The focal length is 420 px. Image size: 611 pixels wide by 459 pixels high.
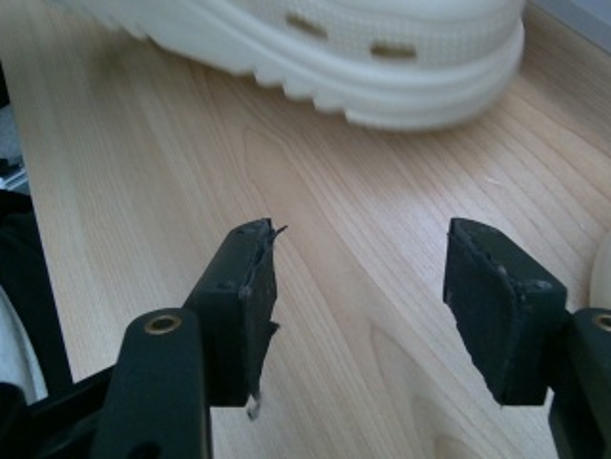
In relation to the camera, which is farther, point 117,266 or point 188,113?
point 188,113

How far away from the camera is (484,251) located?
0.271ft

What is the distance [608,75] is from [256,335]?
21.0cm

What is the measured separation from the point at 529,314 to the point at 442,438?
0.10 m

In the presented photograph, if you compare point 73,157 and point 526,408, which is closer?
point 526,408

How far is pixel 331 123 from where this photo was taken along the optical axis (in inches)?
8.56

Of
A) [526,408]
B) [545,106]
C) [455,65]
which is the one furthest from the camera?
[545,106]

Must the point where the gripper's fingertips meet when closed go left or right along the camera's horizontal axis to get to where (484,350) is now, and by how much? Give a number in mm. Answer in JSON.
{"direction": "right", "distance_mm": 21}

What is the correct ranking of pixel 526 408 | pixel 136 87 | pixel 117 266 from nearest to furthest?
pixel 526 408 < pixel 117 266 < pixel 136 87

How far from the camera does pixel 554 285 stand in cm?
6.9

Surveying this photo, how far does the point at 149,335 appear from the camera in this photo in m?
0.07

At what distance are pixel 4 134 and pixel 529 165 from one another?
55.03 inches

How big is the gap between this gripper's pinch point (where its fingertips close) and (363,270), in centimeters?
7.0

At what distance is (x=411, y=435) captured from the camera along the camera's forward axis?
149 mm

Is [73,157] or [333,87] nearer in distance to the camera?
[333,87]

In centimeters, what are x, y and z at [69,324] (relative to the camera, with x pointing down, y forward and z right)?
(4.6, 20.7, -11.4)

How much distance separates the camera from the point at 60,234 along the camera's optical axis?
0.23 m

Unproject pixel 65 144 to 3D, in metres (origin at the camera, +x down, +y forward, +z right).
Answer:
(-0.052, 0.262, -0.147)

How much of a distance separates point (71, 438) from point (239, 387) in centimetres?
2.6

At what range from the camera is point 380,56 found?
164mm

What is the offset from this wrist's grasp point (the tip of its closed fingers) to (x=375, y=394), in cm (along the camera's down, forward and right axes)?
(5.7, 4.6, 1.2)

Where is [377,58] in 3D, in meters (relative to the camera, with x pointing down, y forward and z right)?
(-0.068, 0.164, 0.029)

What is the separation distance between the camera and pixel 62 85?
28.8 cm

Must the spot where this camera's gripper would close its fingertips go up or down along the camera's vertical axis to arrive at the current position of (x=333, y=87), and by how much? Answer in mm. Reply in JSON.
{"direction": "up", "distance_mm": 67}

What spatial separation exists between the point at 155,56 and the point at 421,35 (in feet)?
0.62

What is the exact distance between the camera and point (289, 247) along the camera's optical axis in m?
0.19

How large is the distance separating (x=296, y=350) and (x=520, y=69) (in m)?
0.17
